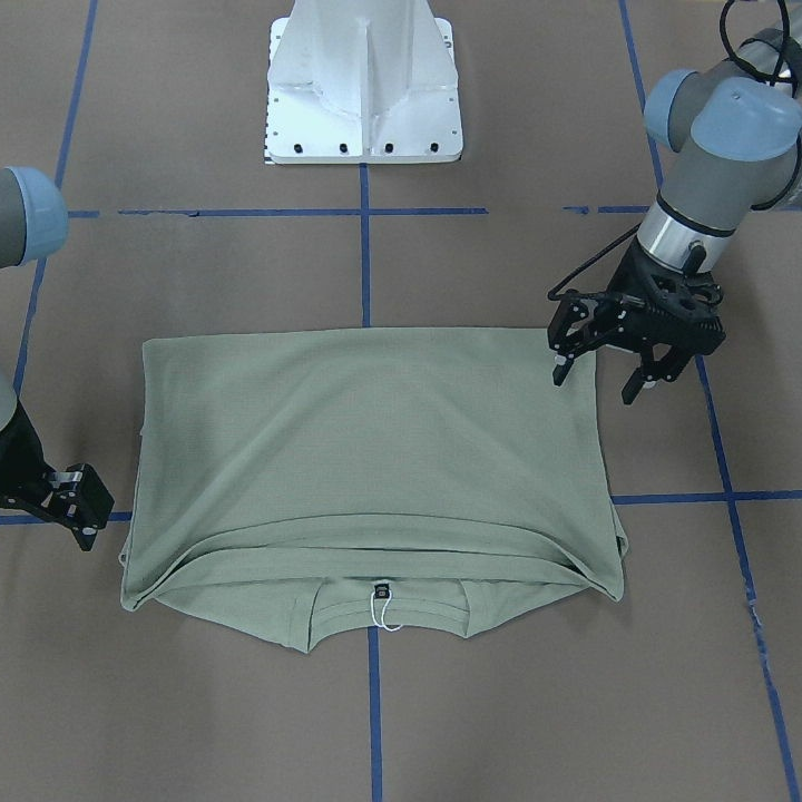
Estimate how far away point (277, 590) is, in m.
0.791
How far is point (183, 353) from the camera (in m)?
0.877
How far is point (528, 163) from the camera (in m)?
1.050
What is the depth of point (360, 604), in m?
0.787
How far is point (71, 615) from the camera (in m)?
0.775
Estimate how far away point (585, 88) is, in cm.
111.8
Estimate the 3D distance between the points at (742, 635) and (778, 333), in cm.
38.3
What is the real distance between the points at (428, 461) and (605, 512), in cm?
19.7
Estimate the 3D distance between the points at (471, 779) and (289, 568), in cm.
26.8
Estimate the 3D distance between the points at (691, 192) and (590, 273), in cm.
33.2
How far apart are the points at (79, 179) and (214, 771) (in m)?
0.740
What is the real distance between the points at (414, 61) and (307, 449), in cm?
55.4
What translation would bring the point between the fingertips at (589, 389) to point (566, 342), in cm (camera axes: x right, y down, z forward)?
-3.3, -4.7, -4.3
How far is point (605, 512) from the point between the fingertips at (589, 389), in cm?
13.3
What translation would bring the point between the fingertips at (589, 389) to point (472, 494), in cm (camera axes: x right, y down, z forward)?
-12.5, 11.3, 0.8
